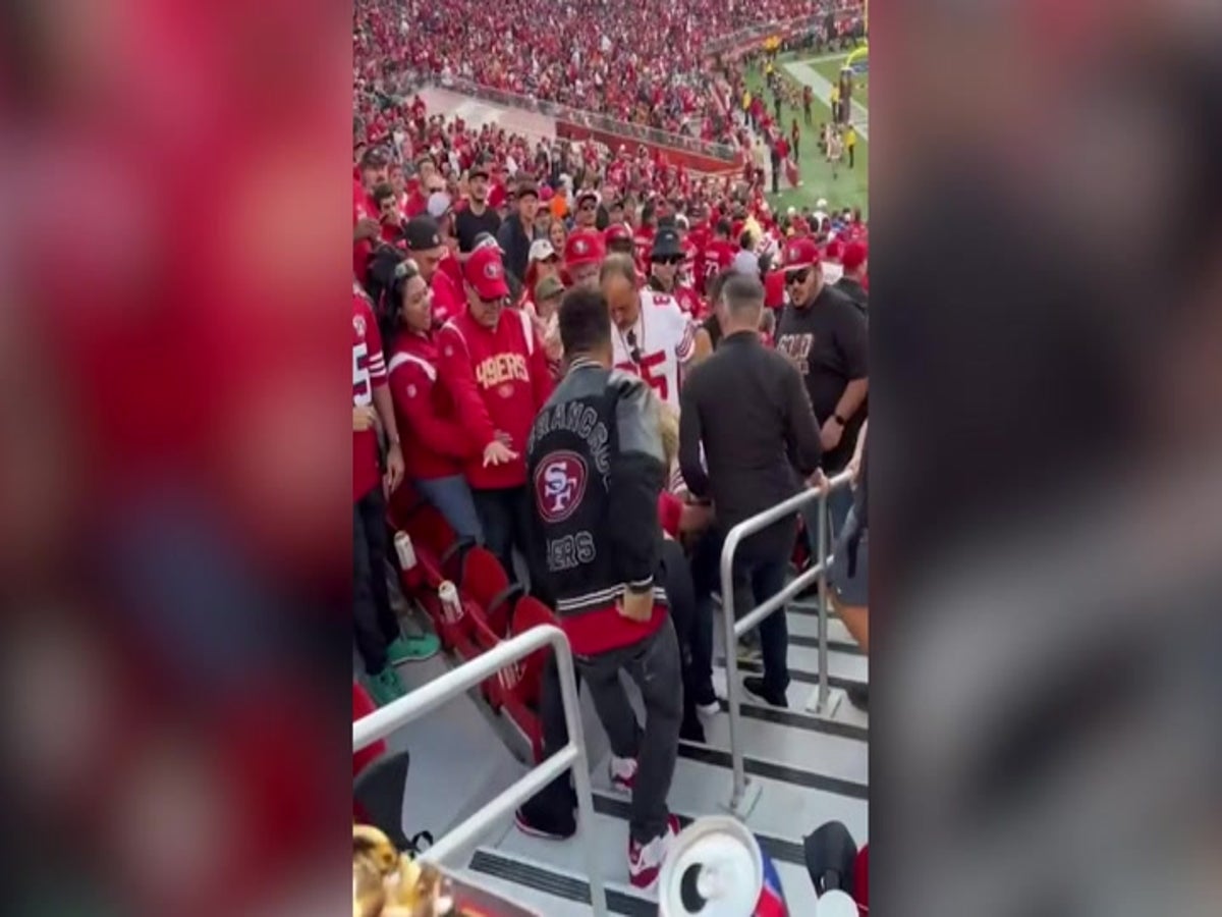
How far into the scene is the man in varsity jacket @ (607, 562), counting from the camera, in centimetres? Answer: 493.6 cm.
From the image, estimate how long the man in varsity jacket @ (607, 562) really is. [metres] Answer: 1.676 m.
